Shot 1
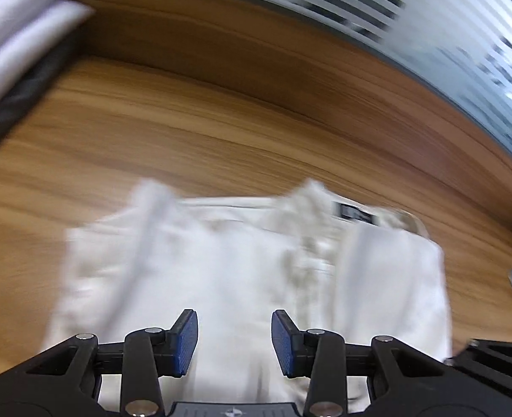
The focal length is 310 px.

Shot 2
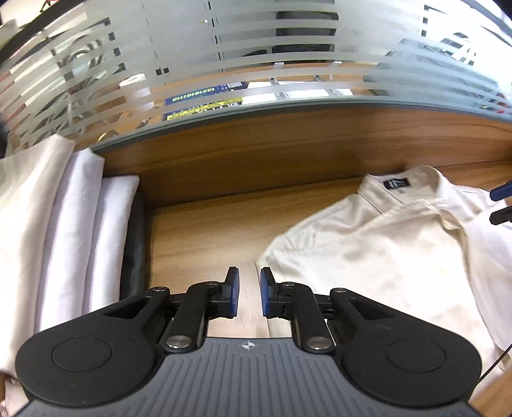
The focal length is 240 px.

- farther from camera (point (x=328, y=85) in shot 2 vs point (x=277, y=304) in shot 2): point (x=328, y=85) in shot 2
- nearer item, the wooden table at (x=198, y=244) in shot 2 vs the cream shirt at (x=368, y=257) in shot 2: the cream shirt
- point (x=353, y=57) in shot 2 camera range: 24.1 centimeters
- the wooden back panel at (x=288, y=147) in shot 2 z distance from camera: 32.6 centimeters
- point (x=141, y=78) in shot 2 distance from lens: 23.8 centimeters
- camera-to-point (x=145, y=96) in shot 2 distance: 25.7 centimeters
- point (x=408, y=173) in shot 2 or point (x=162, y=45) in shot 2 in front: point (x=162, y=45) in shot 2
